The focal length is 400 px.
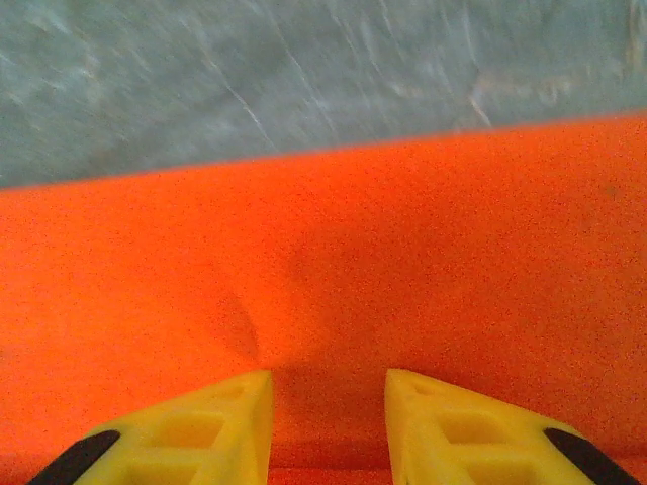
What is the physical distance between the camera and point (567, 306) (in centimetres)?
8.7

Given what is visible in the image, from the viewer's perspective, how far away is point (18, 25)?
0.120 m

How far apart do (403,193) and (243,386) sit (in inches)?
2.19

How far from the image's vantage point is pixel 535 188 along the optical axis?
3.38 inches

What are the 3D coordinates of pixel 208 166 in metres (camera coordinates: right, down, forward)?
(-0.032, -0.020, 0.108)

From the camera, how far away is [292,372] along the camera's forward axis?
10.7 cm

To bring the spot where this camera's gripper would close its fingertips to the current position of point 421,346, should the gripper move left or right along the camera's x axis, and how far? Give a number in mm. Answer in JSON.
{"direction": "right", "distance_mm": 23}

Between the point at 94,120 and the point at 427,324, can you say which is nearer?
the point at 427,324

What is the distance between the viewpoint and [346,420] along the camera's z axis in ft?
0.340

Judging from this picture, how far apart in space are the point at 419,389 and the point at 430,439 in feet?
0.062

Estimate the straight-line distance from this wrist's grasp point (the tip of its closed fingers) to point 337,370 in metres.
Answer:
0.010

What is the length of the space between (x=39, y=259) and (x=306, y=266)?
0.090 meters

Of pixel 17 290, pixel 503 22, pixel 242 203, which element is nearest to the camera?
pixel 503 22

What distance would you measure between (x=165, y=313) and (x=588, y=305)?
0.110 metres

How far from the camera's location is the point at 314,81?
0.098 metres

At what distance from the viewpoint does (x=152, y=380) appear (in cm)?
12.0

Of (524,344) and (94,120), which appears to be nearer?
(524,344)

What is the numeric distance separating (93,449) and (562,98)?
109 millimetres

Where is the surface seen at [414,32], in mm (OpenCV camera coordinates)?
(20, -47, 90)

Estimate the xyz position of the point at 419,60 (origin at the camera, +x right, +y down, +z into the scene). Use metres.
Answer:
(0.021, -0.041, 0.091)

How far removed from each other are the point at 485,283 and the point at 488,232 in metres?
0.012

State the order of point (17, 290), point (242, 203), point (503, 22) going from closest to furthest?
point (503, 22), point (242, 203), point (17, 290)

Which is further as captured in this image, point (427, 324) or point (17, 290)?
point (17, 290)

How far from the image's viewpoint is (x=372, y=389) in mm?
101

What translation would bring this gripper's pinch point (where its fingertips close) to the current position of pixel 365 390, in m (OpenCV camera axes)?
(0.009, 0.004, 0.008)

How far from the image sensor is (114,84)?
0.113 m

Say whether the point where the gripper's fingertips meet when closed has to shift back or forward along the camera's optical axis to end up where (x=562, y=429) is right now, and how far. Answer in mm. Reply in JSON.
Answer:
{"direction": "back", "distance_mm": 30}
